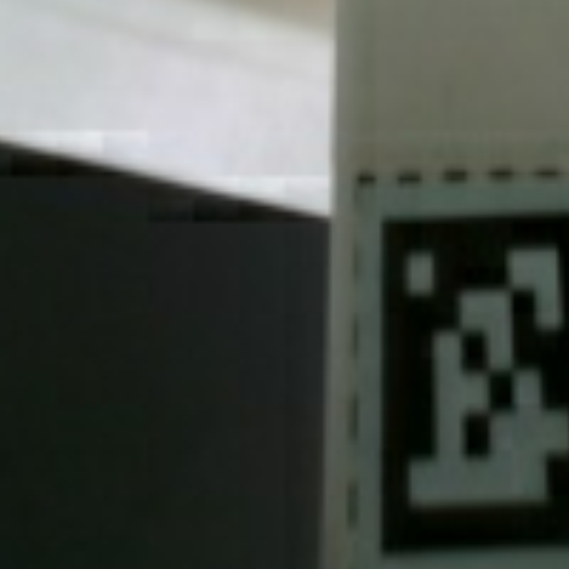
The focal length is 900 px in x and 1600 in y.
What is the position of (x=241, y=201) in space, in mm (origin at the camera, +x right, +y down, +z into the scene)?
(-10, -11, 217)

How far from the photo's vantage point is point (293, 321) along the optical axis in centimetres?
23.5

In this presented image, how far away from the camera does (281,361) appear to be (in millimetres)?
242

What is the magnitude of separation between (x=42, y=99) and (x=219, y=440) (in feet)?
0.337

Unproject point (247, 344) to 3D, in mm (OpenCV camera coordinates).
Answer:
(-9, 9, 240)

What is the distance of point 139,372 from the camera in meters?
0.247

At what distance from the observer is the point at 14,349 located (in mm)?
245

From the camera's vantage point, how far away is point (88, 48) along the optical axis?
0.163 metres

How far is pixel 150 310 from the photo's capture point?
236mm

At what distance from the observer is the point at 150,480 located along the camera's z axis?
0.875 ft

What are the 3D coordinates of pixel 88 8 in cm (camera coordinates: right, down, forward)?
(-3.3, -2.7, 16.0)

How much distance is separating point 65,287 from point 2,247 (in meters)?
0.015

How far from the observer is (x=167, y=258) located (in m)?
0.227

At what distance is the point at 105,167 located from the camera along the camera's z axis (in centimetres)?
21.5
